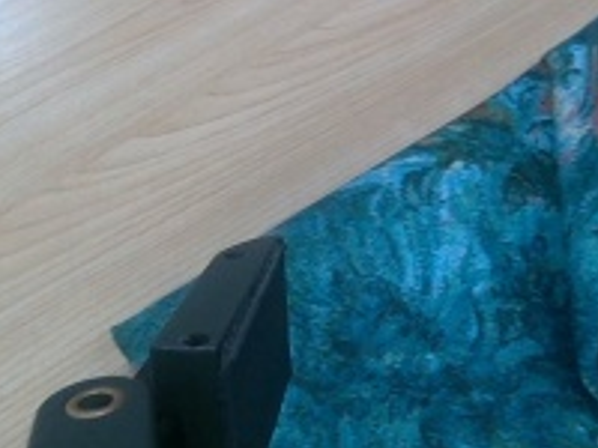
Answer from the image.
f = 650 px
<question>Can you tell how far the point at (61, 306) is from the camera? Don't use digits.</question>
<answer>Two hundred three millimetres</answer>
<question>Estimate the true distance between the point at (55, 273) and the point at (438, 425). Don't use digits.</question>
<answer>One hundred twenty-seven millimetres</answer>
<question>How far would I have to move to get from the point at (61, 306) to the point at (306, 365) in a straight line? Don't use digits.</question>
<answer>Eighty-four millimetres</answer>
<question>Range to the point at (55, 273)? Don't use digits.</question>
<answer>Two hundred ten millimetres</answer>
